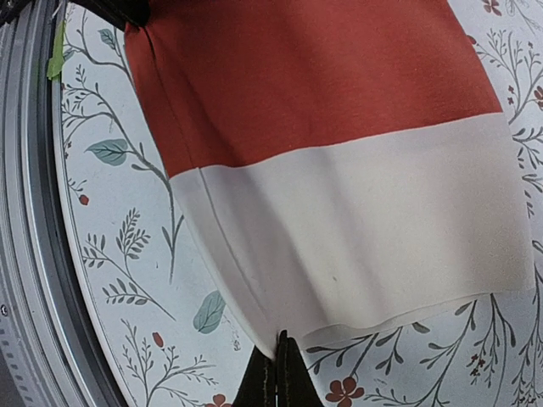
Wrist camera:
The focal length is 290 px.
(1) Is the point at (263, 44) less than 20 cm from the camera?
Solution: yes
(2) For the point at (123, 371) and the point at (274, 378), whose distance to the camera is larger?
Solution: the point at (123, 371)
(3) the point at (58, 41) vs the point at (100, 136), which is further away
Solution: the point at (58, 41)
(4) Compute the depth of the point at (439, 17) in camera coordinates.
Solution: 10.6 cm
